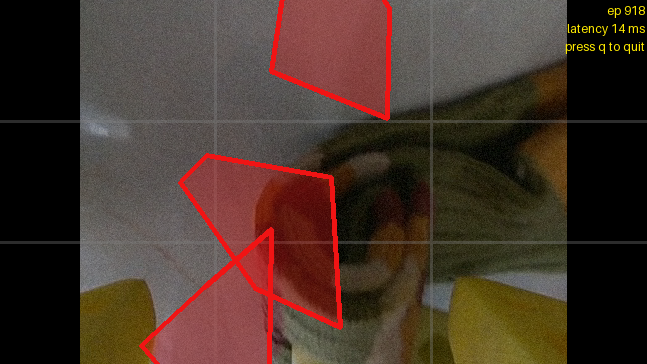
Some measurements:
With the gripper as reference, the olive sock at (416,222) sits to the right.
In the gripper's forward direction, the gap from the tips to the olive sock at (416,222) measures 1 centimetre.
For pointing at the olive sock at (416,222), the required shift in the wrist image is up.
